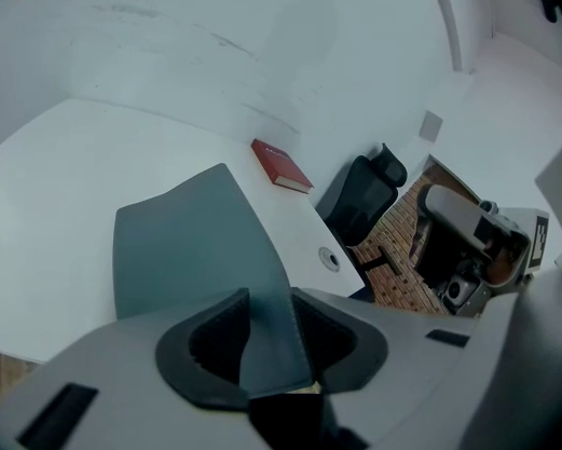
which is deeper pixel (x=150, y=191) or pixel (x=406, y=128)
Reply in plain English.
Pixel (x=406, y=128) is further.
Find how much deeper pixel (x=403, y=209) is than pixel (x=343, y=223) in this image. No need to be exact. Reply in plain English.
205 millimeters farther.
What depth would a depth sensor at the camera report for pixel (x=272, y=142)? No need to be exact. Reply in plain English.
I'd say 608 millimeters.
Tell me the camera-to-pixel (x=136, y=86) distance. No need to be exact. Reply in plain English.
258 millimeters, roughly.
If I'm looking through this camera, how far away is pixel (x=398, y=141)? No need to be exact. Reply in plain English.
921 millimeters.
